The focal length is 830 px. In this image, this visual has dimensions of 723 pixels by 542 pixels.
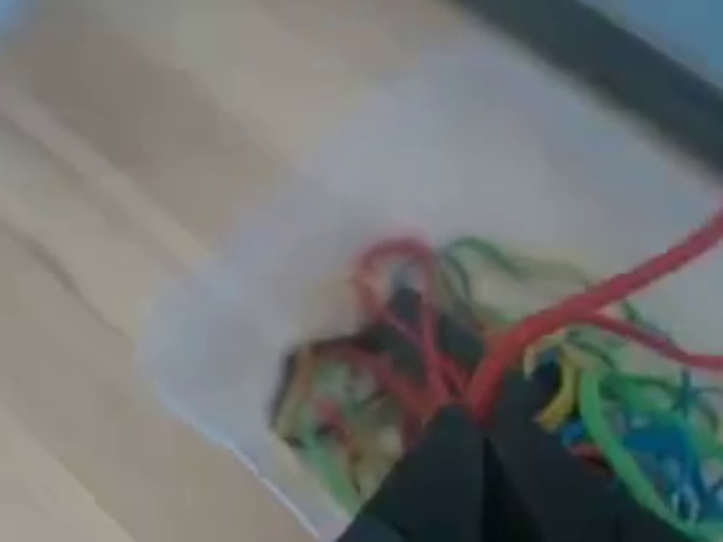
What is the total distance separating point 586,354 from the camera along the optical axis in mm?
292

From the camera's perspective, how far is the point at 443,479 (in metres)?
0.080

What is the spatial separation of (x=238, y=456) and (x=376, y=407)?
5.2 centimetres

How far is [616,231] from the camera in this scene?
0.315 m

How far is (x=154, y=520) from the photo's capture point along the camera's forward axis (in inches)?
11.26

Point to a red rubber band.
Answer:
[698,302]

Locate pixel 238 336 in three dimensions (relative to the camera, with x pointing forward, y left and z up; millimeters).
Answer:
(310, 46, -25)

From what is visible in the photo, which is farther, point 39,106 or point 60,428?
point 39,106

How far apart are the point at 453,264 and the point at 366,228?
3.7 cm

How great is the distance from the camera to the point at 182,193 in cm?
33.4

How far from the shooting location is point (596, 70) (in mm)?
342

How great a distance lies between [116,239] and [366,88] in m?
0.118

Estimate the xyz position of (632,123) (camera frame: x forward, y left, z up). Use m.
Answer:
(0.332, -0.108, 0.058)

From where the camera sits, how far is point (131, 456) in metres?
0.295

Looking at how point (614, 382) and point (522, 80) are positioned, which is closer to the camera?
point (614, 382)

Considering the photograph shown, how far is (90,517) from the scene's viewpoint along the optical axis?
11.33 inches

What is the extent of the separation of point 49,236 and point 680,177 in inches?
9.77
